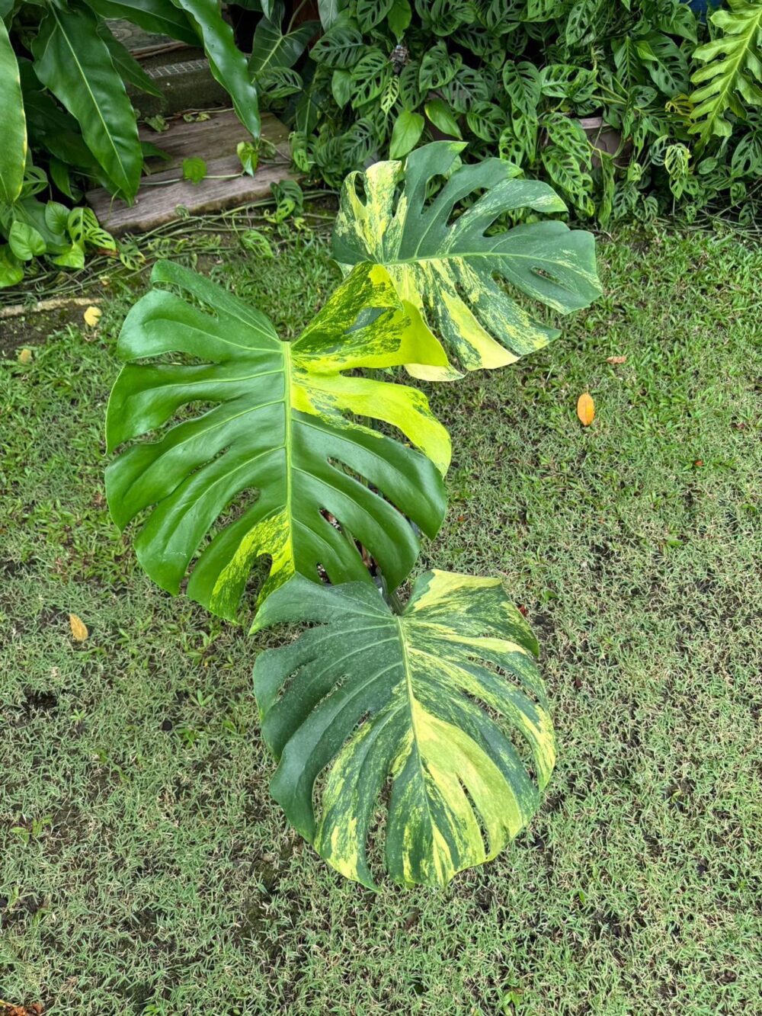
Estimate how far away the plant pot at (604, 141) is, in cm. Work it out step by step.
Edges: (580, 119), (622, 164)
Physical size ≈ 21.6 cm
Size in the image = √((622 - 580)² + (164 - 119)²) = 62 px
Focal length ≈ 700 px
Distance = focal length × physical size / size in the image = 700 × 21.6 / 62 = 243.9 cm
